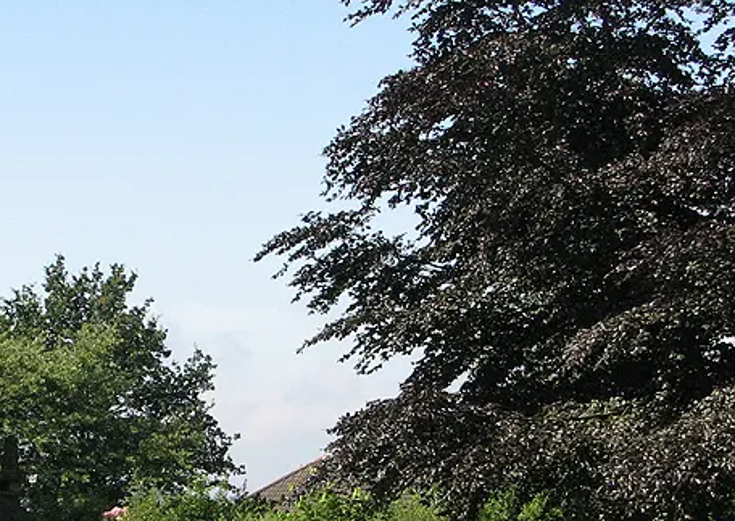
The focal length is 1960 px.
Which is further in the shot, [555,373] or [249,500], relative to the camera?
[249,500]

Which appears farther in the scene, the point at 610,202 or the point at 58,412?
the point at 58,412

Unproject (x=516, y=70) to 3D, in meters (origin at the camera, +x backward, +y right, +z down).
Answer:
(-26.32, 1.99, -2.54)

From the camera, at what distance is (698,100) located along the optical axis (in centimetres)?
2539

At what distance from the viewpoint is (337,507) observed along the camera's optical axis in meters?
33.9

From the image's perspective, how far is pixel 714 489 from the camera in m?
24.1

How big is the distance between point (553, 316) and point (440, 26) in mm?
4649

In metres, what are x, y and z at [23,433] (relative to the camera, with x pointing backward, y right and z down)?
(-54.58, -9.67, 4.85)

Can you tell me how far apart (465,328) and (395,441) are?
1937mm

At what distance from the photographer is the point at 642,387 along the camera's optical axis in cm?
2656

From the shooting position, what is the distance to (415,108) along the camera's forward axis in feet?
88.4

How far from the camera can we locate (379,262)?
91.0 feet

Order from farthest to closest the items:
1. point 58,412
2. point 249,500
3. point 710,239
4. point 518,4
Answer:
point 58,412, point 249,500, point 518,4, point 710,239

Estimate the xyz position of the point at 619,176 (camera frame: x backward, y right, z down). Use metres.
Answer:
(-24.98, 3.20, -1.06)

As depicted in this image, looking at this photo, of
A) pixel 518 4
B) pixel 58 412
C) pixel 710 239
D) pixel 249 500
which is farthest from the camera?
pixel 58 412

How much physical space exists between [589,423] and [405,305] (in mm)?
3854

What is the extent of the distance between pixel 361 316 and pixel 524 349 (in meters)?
2.38

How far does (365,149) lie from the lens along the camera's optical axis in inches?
1088

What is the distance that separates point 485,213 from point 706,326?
11.0ft

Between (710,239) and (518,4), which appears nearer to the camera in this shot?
(710,239)

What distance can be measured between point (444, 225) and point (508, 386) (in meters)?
2.41

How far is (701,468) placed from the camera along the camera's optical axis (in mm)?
22897

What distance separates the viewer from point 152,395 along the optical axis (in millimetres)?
72230
